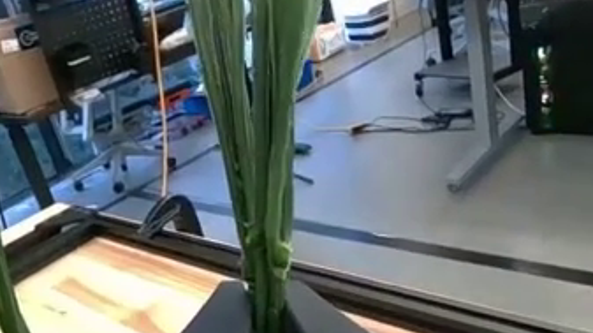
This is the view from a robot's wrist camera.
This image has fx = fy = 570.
| point (125, 22) distance from lens (m) | 2.3 |
| viewer distance to point (523, 9) (m) | 2.8 |
| distance from camera to point (588, 198) (m) | 2.2 |
| camera-nearest of point (344, 43) and point (495, 127) | point (495, 127) |
| point (514, 55) depth (from camera) (m) | 3.1 |
| point-to-point distance point (80, 18)–point (495, 127) (m) | 1.8 |
| point (80, 18) camera distance (m) | 2.1 |
